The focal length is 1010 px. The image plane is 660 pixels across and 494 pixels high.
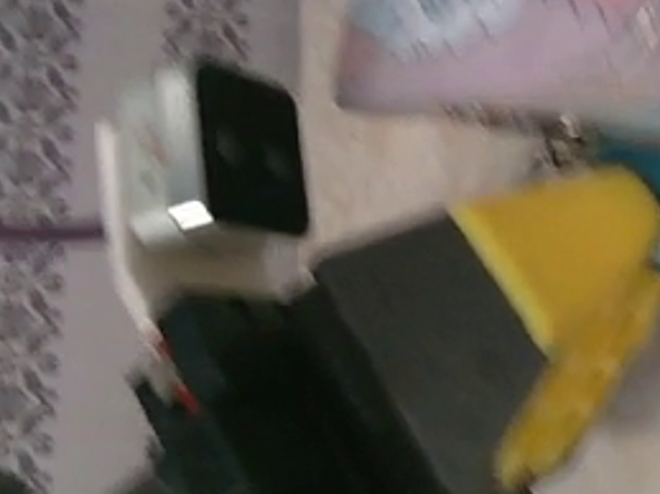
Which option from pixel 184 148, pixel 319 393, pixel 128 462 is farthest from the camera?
pixel 128 462

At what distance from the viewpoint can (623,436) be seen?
0.287 meters

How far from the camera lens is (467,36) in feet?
0.605

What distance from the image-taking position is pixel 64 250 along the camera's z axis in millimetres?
804

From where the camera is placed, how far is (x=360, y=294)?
0.666 ft

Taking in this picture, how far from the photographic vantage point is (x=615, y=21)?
0.431ft

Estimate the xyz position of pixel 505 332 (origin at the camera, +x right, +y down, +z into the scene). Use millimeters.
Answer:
(33, 16, 184)

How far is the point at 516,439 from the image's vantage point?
18.8cm

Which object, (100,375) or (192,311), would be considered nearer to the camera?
(192,311)

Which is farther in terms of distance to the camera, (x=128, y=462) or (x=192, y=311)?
(x=128, y=462)

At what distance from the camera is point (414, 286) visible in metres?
0.196

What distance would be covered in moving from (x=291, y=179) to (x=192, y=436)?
0.273 feet

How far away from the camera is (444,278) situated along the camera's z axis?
192 mm

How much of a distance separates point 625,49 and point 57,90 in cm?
75.5

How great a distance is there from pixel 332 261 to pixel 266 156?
51mm

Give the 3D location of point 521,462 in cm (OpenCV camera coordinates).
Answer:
(3.9, 4.4, 19.9)

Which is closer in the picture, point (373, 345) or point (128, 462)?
point (373, 345)

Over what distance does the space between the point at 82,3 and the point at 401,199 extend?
44.3cm

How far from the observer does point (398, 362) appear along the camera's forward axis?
0.646 feet

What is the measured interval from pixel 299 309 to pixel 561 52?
0.091m

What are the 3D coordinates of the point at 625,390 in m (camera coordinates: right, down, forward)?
(0.087, 0.043, 0.287)

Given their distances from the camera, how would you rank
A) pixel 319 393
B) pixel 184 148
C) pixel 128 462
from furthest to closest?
pixel 128 462, pixel 184 148, pixel 319 393

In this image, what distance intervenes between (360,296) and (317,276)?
0.040 feet
